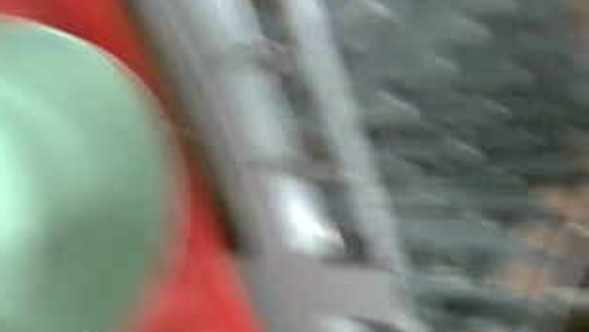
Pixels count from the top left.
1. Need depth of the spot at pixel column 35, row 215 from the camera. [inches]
9.6 inches.
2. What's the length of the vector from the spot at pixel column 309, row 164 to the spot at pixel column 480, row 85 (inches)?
10.8 inches.
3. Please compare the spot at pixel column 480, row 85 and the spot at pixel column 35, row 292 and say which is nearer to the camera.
The spot at pixel column 35, row 292.
